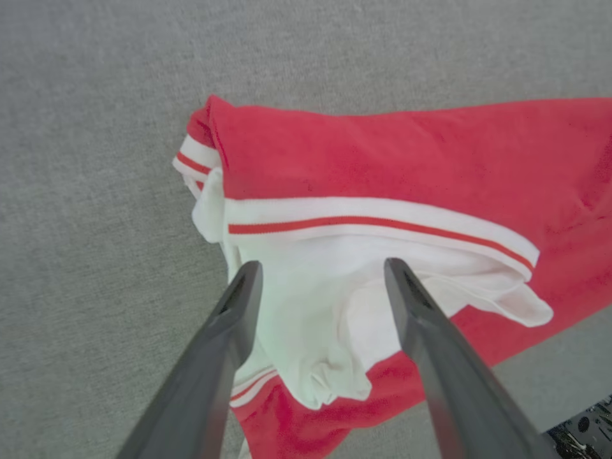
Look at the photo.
**Question:** What's the camera depth reading for point (139, 322)?
Options: 0.574 meters | 0.298 meters | 0.155 meters
**Answer:** 0.155 meters

**Question:** How far does the camera sit from point (230, 185)?
Options: 0.059 meters | 0.124 meters | 0.028 meters
**Answer:** 0.124 meters

**Question:** In this picture, how far from the camera is point (514, 21)?
Options: 0.181 meters | 0.401 meters | 0.269 meters
**Answer:** 0.181 meters

**Question:** How much distance separates the camera from point (264, 104)?
Options: 0.109 meters | 0.162 meters
**Answer:** 0.162 meters

**Question:** Depth reading at point (582, 245)?
Options: 0.186 meters | 0.040 meters | 0.112 meters | 0.067 meters
**Answer:** 0.186 meters

**Question:** Check whether the distance from the camera to point (467, 120) is below 0.3 meters.
Options: Yes | No
**Answer:** Yes

